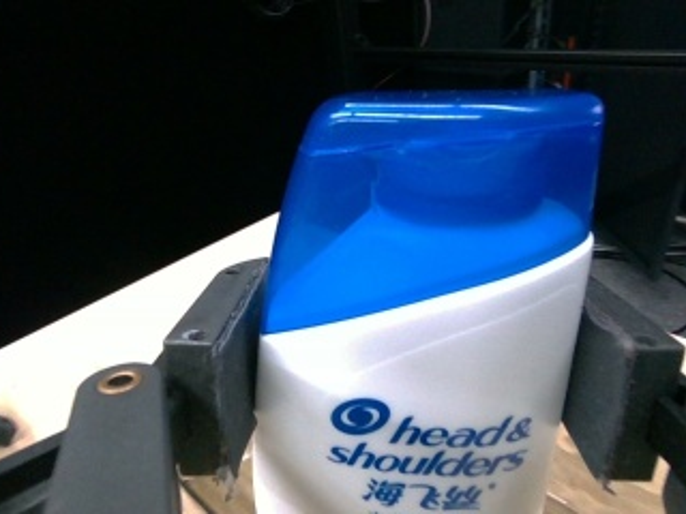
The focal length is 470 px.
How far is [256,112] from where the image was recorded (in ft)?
3.719

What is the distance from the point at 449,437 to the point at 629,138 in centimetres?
150.1

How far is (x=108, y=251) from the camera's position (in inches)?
36.88

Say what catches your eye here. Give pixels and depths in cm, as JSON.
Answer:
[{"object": "bottle", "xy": [425, 322], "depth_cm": 7.2}]

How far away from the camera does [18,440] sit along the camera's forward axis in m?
0.379

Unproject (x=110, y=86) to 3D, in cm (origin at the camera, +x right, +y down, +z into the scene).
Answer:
(-42.7, -31.4, 86.2)

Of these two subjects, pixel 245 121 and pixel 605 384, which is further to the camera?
pixel 245 121

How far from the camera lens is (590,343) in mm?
78

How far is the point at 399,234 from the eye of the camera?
73 mm

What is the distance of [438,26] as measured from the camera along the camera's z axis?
131.8cm

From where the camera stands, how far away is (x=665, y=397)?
0.068 meters

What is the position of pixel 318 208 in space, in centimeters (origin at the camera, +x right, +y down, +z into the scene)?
(-0.4, -0.8, 7.4)

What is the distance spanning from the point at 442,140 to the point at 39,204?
935mm

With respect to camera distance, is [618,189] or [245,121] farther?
[618,189]

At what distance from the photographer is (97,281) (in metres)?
0.933

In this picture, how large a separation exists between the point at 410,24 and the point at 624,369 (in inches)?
54.25

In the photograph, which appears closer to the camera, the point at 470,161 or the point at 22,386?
the point at 470,161

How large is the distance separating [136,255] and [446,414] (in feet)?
3.324
